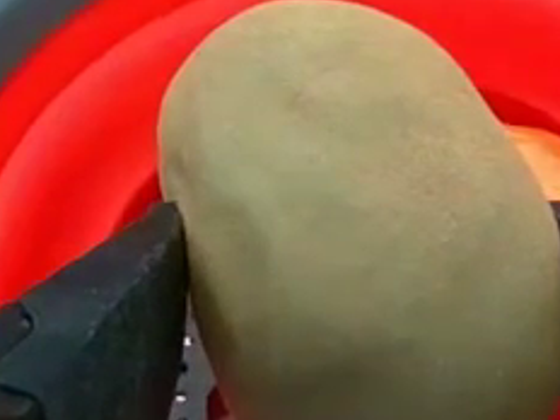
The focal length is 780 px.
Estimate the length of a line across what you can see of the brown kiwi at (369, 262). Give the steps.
True size ≈ 4.4 cm
Edges: (192, 306), (553, 217)
Size in the image = √((553 − 192)² + (306 − 217)²) = 372 px
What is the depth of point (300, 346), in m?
0.08
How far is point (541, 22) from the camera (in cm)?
18.0
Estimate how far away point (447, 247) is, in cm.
8.4
